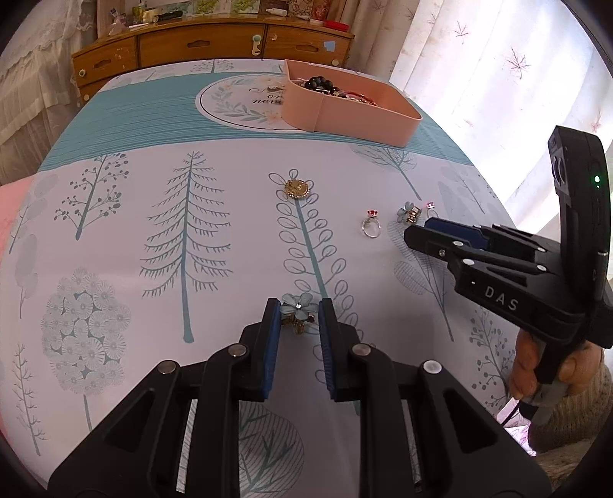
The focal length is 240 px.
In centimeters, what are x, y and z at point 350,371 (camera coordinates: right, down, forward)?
(1.7, 4.3, 6.8)

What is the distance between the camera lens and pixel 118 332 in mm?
101

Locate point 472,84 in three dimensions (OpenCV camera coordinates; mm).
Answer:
(357, -326, 307)

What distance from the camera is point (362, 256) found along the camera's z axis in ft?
0.54

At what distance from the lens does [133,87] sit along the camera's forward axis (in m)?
0.26

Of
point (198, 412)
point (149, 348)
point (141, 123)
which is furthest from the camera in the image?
point (141, 123)

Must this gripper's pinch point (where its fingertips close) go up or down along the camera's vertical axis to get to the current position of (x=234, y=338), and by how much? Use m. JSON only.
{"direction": "down", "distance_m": 0.019}

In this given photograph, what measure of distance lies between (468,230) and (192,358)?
210 millimetres

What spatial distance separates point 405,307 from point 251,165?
0.17 m

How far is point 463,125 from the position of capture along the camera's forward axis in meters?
0.36

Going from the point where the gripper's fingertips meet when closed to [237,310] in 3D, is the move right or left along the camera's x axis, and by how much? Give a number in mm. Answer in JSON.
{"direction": "left", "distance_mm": 36}

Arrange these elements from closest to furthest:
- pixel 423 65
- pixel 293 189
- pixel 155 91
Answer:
pixel 293 189 < pixel 155 91 < pixel 423 65

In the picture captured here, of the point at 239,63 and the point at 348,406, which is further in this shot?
the point at 239,63

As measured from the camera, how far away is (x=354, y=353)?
0.237 feet

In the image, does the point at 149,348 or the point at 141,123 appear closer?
the point at 149,348

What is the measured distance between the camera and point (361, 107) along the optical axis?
216 millimetres

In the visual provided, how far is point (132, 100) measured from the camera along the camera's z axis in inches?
9.28

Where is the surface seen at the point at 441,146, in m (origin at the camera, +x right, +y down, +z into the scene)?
(0.228, -0.153, 0.311)

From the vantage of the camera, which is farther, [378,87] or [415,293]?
[378,87]

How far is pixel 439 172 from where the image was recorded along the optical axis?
0.26 metres

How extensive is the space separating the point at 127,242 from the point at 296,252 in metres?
0.12

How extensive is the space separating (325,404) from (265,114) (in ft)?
0.92

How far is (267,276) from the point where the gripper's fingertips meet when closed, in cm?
2.7

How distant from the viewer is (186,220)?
15.2 cm

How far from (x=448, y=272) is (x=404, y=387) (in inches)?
5.79

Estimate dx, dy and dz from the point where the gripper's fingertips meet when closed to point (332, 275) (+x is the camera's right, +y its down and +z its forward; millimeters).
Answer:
(21, -12, 21)
